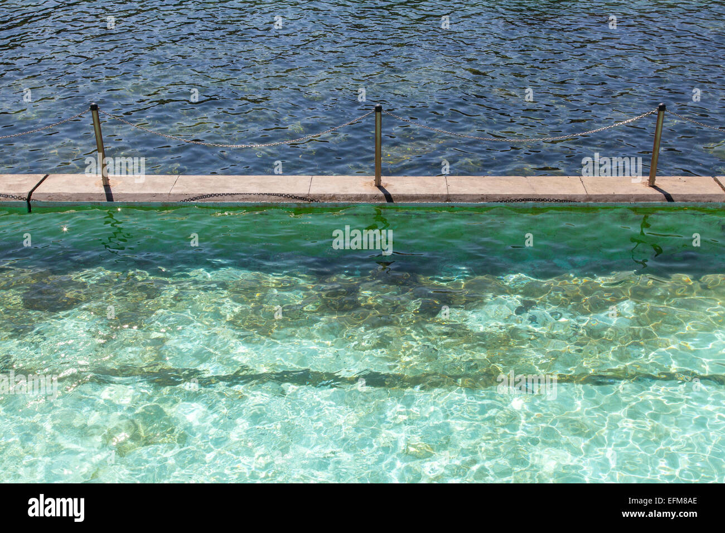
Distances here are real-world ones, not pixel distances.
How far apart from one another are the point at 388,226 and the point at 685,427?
5.17 m

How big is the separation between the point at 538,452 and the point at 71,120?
41.1 ft

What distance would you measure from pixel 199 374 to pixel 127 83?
11.3m

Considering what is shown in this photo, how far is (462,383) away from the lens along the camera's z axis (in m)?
7.48

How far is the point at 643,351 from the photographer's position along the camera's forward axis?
26.0 ft

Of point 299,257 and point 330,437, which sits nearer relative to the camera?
point 330,437

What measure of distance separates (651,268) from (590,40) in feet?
41.0

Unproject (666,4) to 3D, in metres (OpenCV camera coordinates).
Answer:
(10.67, -9.20, 23.75)

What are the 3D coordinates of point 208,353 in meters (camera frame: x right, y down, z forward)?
(-1.81, 1.02, 7.95)

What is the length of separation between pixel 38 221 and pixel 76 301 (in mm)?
2505

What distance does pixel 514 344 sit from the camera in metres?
8.06

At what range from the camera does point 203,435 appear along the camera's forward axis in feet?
22.5

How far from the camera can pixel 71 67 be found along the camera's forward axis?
57.5ft

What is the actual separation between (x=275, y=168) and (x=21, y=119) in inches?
239

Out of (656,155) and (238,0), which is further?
(238,0)

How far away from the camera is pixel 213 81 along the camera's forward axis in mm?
16828

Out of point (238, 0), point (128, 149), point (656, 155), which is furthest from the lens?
point (238, 0)

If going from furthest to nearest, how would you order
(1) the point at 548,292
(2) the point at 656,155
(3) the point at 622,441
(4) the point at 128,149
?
(4) the point at 128,149, (2) the point at 656,155, (1) the point at 548,292, (3) the point at 622,441

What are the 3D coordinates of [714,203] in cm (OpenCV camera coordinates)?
(554, -100, 1062)

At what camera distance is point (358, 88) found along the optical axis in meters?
16.2

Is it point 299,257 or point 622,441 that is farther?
point 299,257

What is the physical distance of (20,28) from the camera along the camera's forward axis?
20.7 m

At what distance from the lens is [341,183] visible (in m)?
11.1
